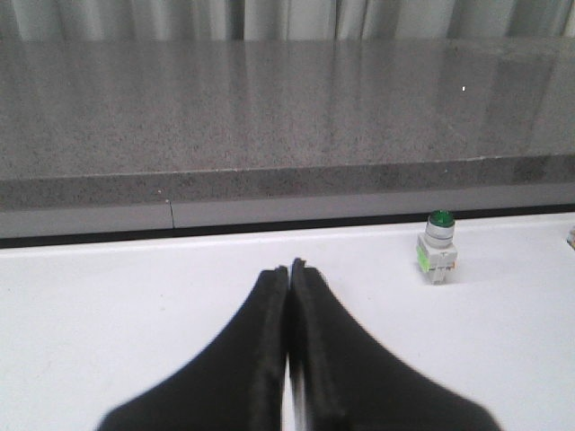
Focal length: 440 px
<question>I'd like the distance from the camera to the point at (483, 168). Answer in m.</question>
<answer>0.527 m</answer>
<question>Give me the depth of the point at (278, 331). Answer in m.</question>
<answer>0.090 m</answer>
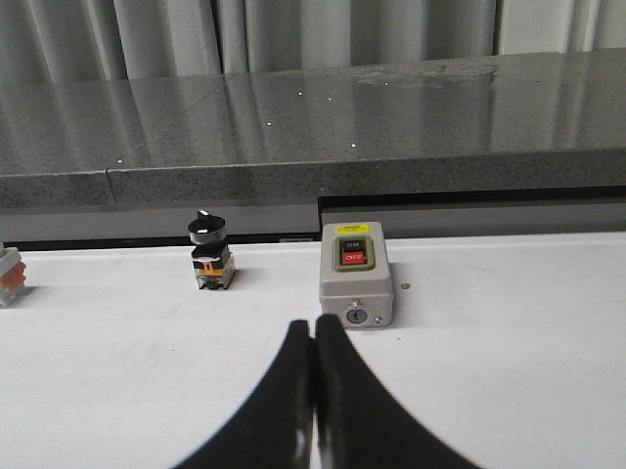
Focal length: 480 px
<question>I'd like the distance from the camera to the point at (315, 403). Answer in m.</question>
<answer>0.088 m</answer>
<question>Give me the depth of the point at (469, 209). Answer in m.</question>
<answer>0.513 m</answer>
